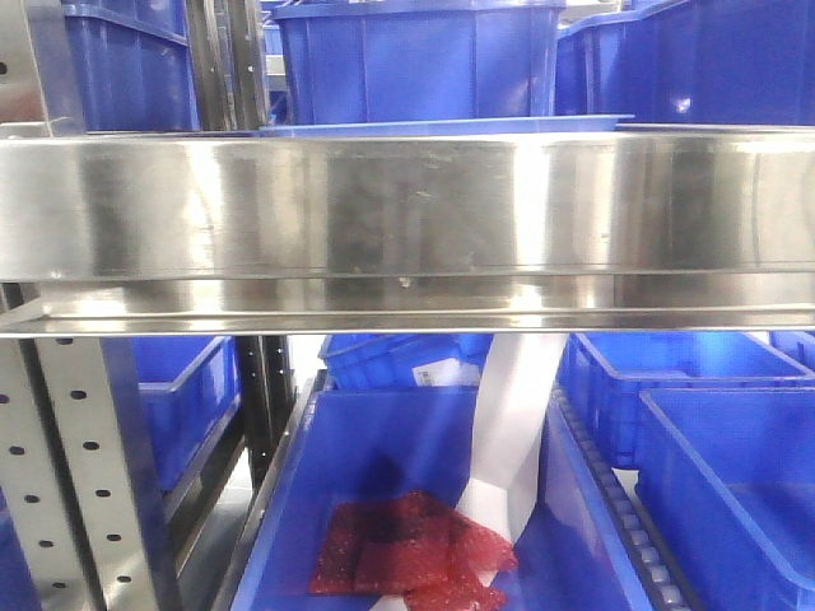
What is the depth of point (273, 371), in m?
1.276
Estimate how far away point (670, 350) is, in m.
1.388
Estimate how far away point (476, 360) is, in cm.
95.9
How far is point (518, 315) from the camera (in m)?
0.350
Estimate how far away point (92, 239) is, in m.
0.313
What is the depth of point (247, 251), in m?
0.313
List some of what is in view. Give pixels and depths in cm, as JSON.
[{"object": "blue plastic tray", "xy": [553, 121], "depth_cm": 53.8}]
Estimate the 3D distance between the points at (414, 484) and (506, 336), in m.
0.265
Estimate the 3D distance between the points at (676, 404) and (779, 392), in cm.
16.1
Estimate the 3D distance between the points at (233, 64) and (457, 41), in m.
0.451
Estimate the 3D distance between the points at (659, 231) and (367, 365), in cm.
69.3
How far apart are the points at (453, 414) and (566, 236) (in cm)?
64.8
